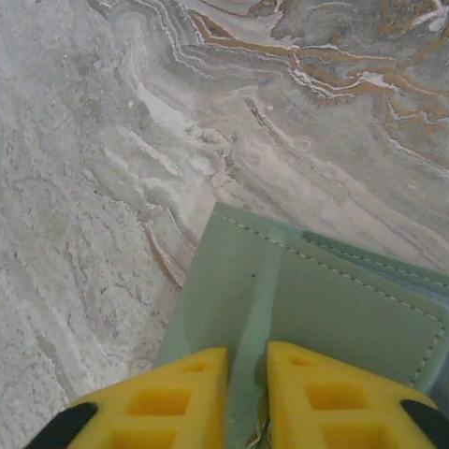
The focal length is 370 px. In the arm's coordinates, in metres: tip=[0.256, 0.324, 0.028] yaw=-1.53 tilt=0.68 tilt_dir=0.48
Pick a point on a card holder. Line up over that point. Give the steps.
Card holder: pixel (318, 299)
Going straight down, the gripper lands at: (248, 363)
Gap right in the picture ≈ 0.019 m
Gap up in the picture ≈ 0.016 m
Picture right, in the arm's axes = (cos(yaw), sin(yaw)) = (cos(-1.53), sin(-1.53)) = (0.041, -0.999)
Picture up, in the arm's axes = (-sin(yaw), cos(yaw)) = (0.999, 0.041)
Move = gap right * picture right + gap up * picture up = 0.019 * (0.041, -0.999) + 0.016 * (0.999, 0.041) = (0.017, -0.018) m
Goal = tip + move = (0.256, 0.324) + (0.017, -0.018) = (0.273, 0.306) m
Distance to move = sqrt(0.017^2 + (-0.018)^2) = 0.025 m
Already lined up (within 0.02 m)? 0.025 >= 0.02, so no
